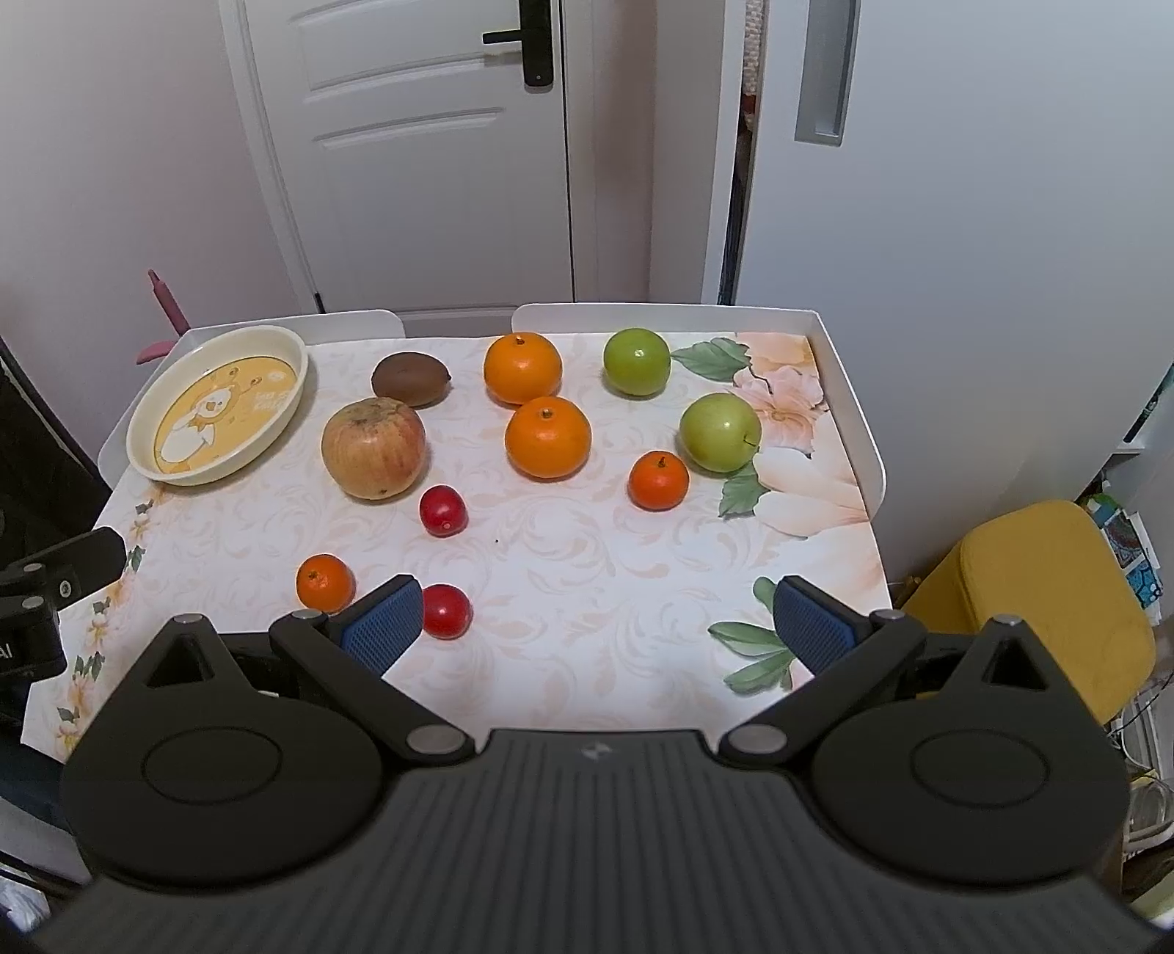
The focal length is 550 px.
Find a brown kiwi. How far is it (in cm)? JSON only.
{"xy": [413, 379], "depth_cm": 40.8}
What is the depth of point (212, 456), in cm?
38.5
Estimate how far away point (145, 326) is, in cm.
79.4
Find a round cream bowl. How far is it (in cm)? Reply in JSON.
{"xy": [258, 339], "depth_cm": 46.3}
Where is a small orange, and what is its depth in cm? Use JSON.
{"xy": [548, 432], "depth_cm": 35.2}
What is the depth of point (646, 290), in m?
1.40
